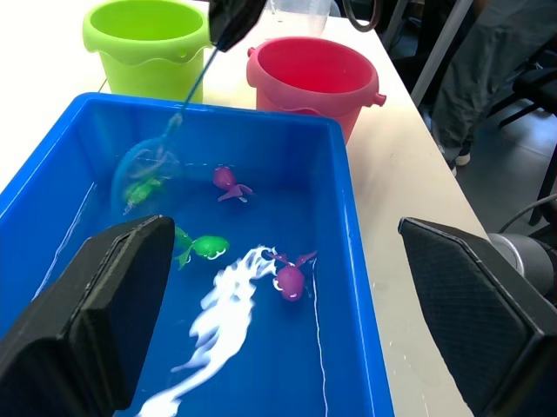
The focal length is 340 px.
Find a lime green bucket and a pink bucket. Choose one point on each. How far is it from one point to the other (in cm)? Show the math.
Lime green bucket: pixel (167, 56), depth ~ 27.1 cm
Pink bucket: pixel (305, 76), depth ~ 33.0 cm
Gap in the image plane ~ 11.5 cm
Depth gap = 33.0 - 27.1 = 5.9 cm
Distance = sqrt(gap in the image plane**2 + depth gap**2) = sqrt(11.5**2 + 5.9**2) = 12.9 cm
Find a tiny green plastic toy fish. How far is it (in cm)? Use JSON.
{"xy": [207, 247], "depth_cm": 20.3}
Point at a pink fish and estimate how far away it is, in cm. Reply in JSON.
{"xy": [223, 178], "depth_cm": 25.3}
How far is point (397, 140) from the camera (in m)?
0.381
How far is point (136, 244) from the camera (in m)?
0.071
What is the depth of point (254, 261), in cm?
22.0
